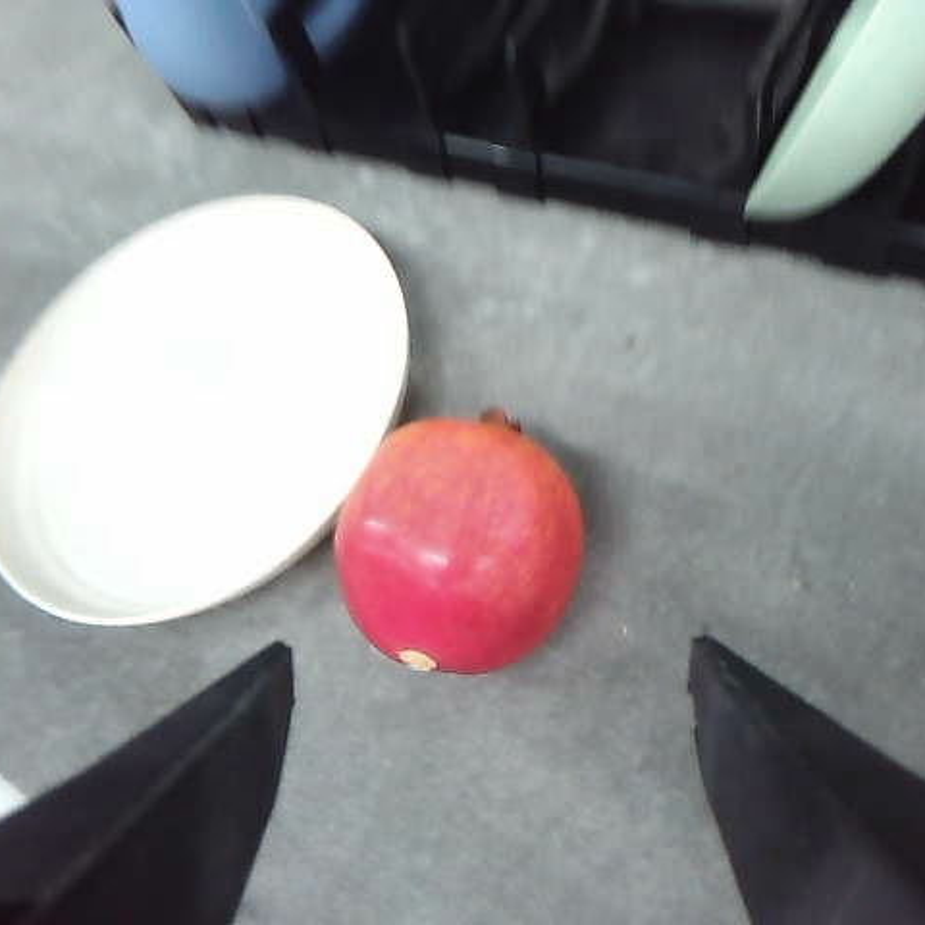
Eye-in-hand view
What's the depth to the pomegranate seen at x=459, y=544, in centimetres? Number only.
24.0
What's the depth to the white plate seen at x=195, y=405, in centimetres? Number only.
38.8
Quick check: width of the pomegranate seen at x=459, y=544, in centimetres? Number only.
7.4
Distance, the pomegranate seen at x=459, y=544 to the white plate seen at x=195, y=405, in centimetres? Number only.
19.8
